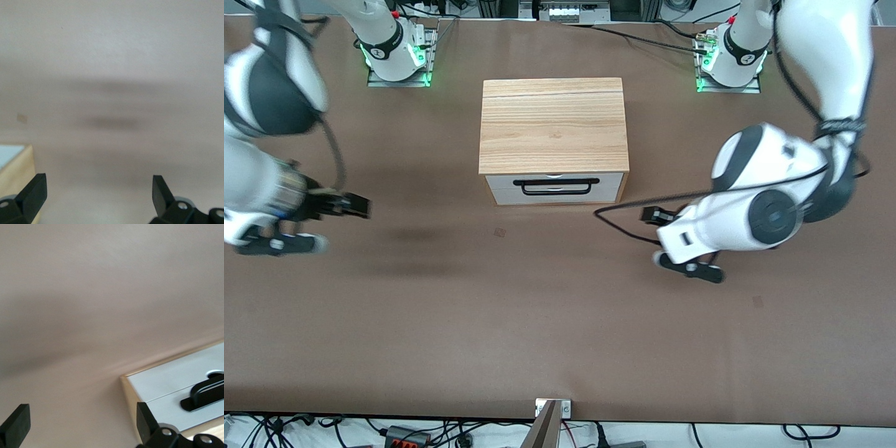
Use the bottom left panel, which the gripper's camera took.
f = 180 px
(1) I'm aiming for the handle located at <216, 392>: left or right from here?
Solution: right
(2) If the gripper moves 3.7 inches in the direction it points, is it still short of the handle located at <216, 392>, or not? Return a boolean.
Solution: true
